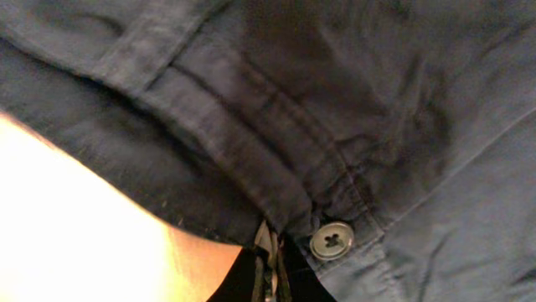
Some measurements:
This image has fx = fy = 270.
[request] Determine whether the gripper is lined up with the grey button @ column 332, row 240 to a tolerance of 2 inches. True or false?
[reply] true
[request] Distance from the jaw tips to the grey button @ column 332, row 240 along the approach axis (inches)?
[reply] approximately 0.7 inches
